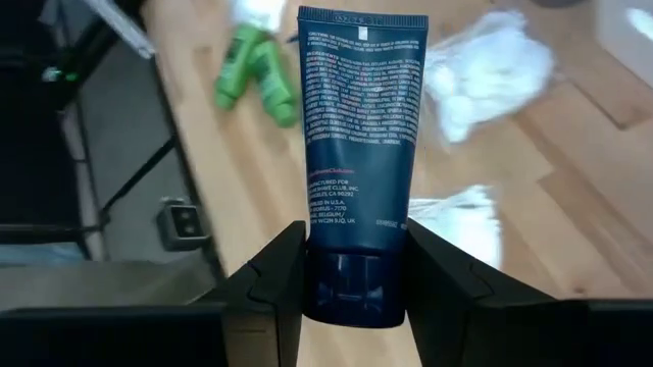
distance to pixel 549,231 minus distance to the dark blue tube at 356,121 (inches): 5
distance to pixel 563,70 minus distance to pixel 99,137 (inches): -81
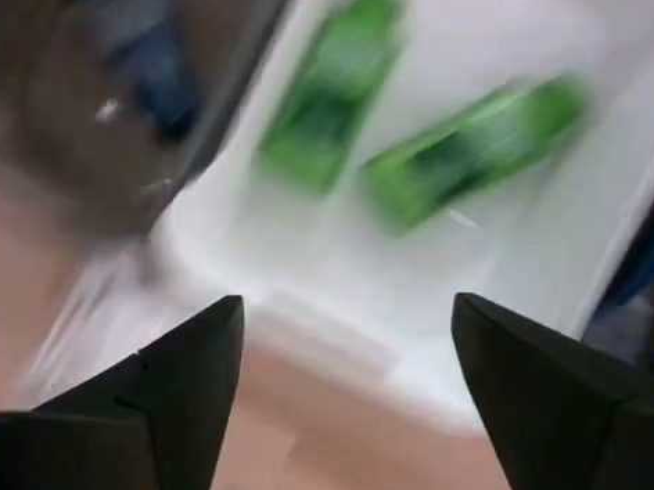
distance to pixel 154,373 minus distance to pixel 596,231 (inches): -4
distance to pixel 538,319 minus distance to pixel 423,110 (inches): -2
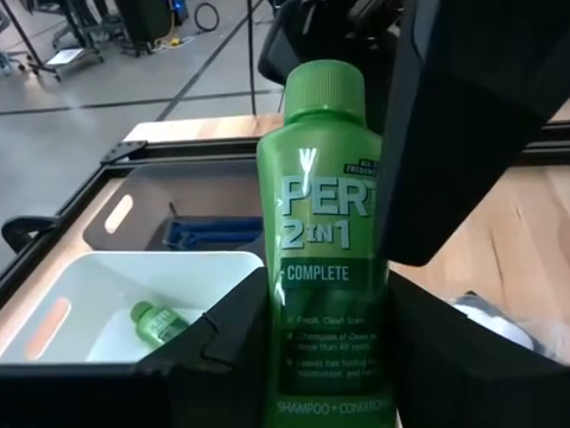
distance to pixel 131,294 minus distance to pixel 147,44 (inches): -137
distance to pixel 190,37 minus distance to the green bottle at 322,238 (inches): 158
